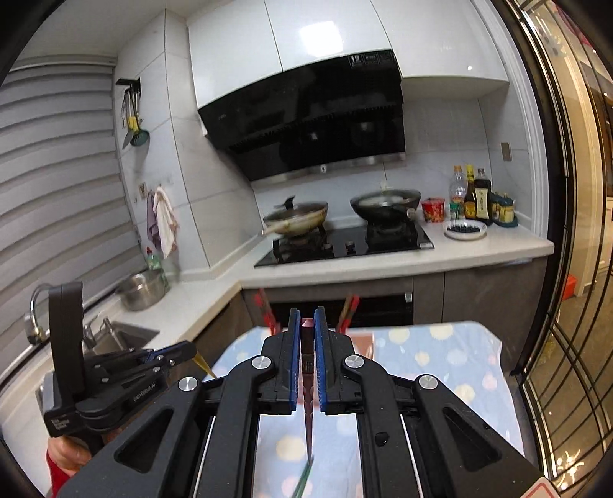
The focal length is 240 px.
> What's the z-distance of the spot at (123, 310) from the camera?
86.4 cm
> depth of the spot at (371, 254)
87.9 cm
> Find the distance between the spot at (192, 301) and the camera.
83.2 cm
